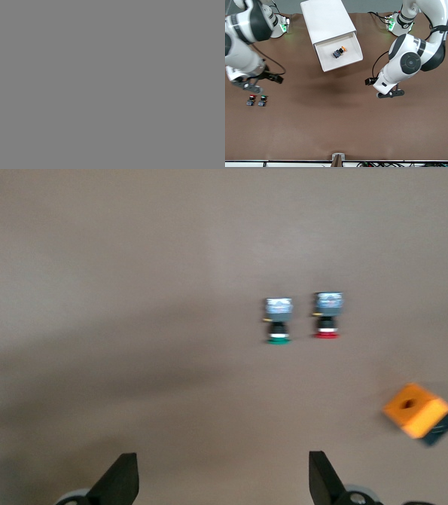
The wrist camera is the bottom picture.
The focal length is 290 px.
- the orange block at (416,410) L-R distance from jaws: 12.1 in to the right.
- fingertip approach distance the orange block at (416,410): 12.3 in.
